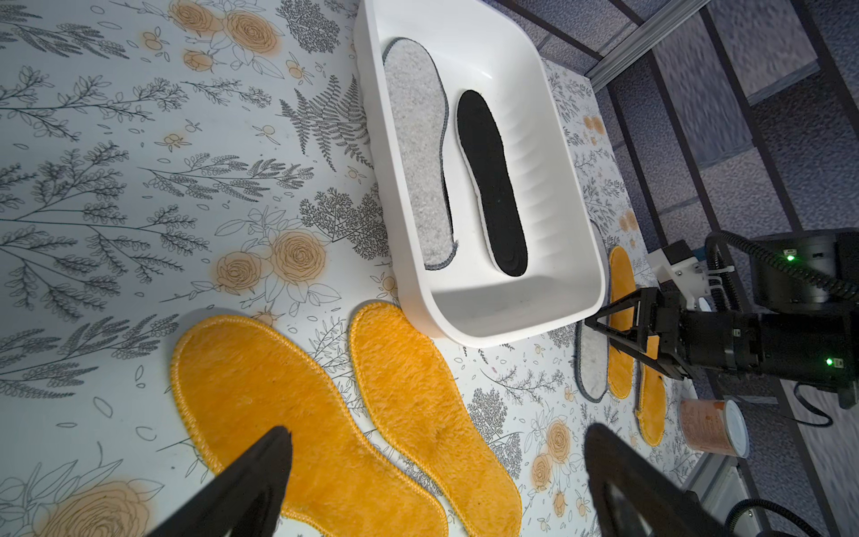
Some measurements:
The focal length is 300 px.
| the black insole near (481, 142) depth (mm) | 376 |
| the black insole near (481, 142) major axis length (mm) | 232 |
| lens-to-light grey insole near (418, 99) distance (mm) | 326 |
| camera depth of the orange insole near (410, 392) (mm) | 250 |
